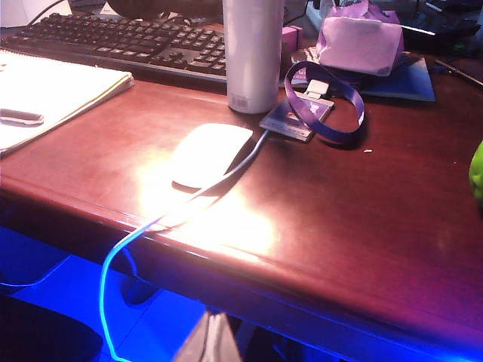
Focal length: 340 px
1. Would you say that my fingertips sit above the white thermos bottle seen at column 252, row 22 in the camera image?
Nope
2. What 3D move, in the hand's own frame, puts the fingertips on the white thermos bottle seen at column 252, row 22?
Right by 1.1 centimetres / up by 5.1 centimetres / forward by 33.2 centimetres
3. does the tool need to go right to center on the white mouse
Nope
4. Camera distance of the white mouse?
Around 32.8 centimetres
